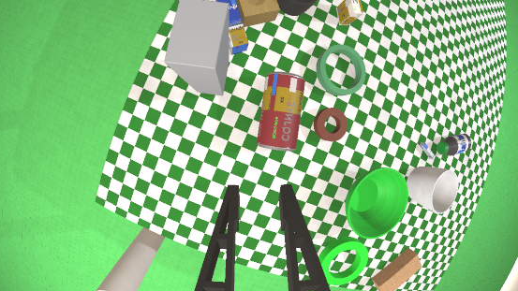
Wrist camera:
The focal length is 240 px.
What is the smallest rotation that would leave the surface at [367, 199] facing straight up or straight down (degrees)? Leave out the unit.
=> 0
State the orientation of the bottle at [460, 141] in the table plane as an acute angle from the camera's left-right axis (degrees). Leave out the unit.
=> 6
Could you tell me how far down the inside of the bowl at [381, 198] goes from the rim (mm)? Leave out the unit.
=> 62
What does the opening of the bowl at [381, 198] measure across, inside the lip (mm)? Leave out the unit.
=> 133
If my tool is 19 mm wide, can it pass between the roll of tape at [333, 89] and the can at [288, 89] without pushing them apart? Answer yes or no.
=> Yes.
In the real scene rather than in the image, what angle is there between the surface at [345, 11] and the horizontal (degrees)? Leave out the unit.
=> 90
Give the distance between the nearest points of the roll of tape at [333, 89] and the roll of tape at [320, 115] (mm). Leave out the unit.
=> 27
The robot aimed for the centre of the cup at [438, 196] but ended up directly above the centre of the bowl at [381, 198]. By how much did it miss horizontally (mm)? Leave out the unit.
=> 159
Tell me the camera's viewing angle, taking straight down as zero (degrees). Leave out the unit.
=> 9
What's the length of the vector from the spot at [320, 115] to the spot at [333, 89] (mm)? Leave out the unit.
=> 53
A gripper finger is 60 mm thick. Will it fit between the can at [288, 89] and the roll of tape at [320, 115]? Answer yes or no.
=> No.
